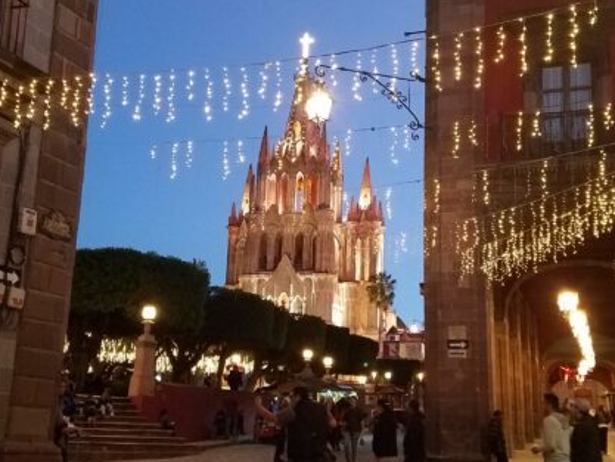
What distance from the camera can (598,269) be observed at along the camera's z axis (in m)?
19.9

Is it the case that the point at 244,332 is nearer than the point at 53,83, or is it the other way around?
the point at 53,83

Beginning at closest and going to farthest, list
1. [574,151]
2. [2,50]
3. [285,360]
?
1. [2,50]
2. [574,151]
3. [285,360]

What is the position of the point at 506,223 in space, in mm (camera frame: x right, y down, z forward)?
(3796, -140, 15972)

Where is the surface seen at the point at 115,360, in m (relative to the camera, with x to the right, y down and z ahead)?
(-9.16, 6.23, 41.35)

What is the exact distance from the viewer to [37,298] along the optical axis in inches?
399

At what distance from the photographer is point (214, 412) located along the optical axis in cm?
2911

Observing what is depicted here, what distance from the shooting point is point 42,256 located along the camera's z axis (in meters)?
10.3

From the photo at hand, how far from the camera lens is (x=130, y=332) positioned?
36.6 meters

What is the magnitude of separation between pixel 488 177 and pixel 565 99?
226 centimetres

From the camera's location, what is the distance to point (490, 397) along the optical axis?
1626 centimetres

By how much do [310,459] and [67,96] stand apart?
5.39 meters

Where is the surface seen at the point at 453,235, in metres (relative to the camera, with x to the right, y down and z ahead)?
(2.82, 0.09, 16.23)

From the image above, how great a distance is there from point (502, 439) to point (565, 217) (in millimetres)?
4251

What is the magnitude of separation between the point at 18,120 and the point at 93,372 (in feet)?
90.1

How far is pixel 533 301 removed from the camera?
2575 centimetres

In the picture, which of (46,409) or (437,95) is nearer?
(46,409)

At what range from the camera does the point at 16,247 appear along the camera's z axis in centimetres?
987

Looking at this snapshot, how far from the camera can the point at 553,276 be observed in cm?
2153

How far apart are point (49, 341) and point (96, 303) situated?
914 inches

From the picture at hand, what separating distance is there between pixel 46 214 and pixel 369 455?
20122mm

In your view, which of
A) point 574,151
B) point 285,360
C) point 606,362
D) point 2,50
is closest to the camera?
point 2,50

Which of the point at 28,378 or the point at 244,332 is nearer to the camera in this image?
the point at 28,378
